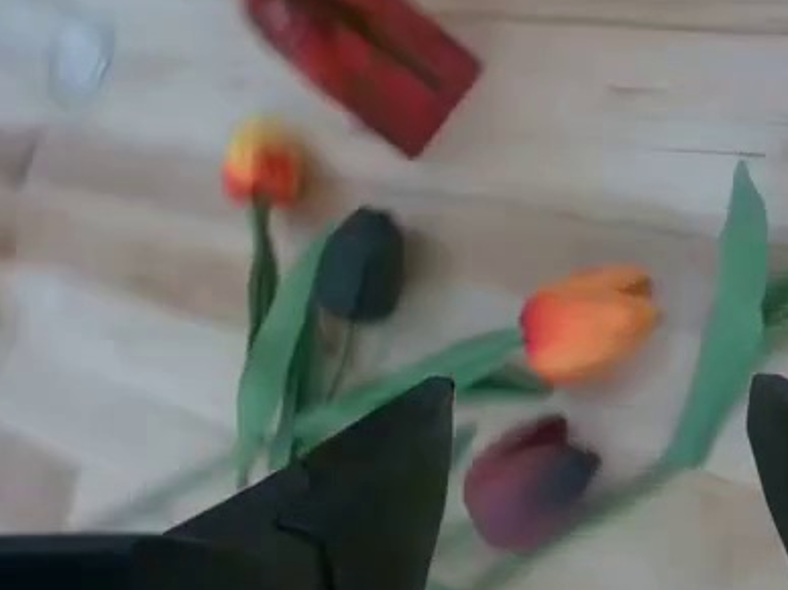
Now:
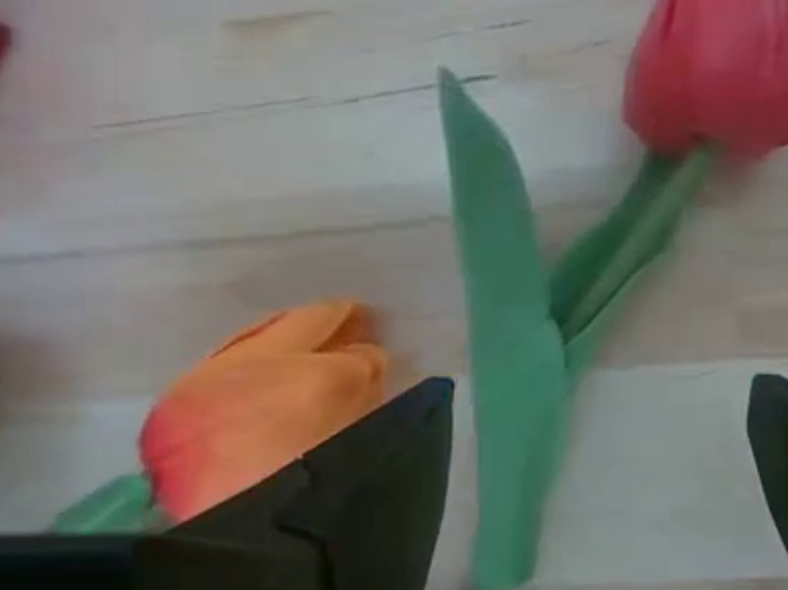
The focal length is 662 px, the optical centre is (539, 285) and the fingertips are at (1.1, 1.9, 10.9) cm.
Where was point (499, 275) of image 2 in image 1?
[736, 278]
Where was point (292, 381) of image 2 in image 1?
[611, 306]
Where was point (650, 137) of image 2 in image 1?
out of view
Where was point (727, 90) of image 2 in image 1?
out of view
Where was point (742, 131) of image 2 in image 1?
out of view
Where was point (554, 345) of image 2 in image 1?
[759, 327]
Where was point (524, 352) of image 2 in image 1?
[738, 326]
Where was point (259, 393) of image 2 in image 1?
[592, 308]
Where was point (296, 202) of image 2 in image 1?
[621, 204]
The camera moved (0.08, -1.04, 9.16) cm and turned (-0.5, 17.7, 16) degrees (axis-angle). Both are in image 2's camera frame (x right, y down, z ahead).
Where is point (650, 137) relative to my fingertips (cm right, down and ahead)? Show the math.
Same point in image 1: out of view, so can't triangulate
Estimated depth ≈ 13.3 cm
Right of the camera = (x - centre x) · depth / focal length = (650 - 539) · 13.3 / 662 = 2.2 cm
Down from the camera = (y - centre y) · depth / focal length = (137 - 285) · 13.3 / 662 = -3.0 cm
Offset = (right, down, depth) - fingertips = (2.2, -3.0, 13.3) - (1.1, 1.9, 10.9) = (1.1, -4.9, 2.4) cm
Would the fingertips close on that exact spot? no
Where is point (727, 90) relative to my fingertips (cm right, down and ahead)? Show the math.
Same point in image 1: out of view, so can't triangulate
Estimated depth ≈ 11.4 cm
Right of the camera = (x - centre x) · depth / focal length = (727 - 539) · 11.4 / 662 = 3.2 cm
Down from the camera = (y - centre y) · depth / focal length = (90 - 285) · 11.4 / 662 = -3.4 cm
Offset = (right, down, depth) - fingertips = (3.2, -3.4, 11.4) - (1.1, 1.9, 10.9) = (2.1, -5.3, 0.5) cm
Would the fingertips close on that exact spot? no
